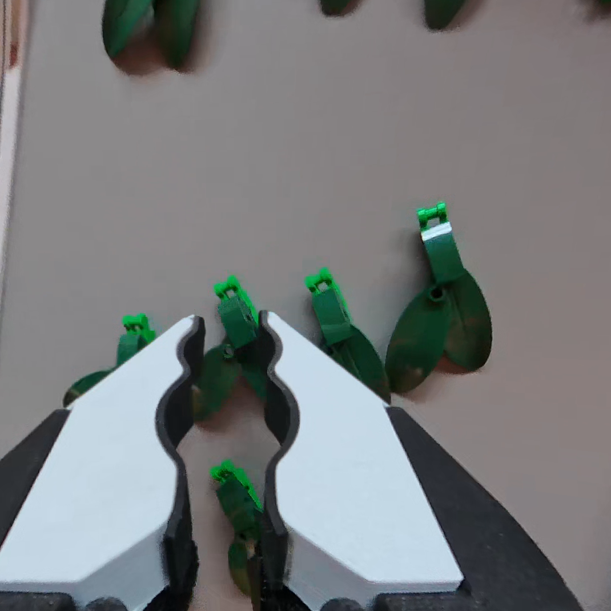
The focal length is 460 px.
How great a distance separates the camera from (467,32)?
153mm

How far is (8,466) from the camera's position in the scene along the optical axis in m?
0.072

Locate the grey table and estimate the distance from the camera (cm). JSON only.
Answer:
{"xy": [280, 145], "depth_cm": 15.9}

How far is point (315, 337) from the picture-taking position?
6.38 inches

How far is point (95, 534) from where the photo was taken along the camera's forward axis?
0.203 feet

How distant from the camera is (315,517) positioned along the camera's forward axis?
7.0 centimetres

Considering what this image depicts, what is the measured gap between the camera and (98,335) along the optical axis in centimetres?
16.9

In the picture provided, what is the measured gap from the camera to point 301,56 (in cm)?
15.7

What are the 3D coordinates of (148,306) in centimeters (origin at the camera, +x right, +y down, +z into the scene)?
(-6.0, 0.1, 16.7)

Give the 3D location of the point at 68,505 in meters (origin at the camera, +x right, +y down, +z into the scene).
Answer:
(-0.039, 0.032, 0.066)

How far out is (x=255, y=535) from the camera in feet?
0.517
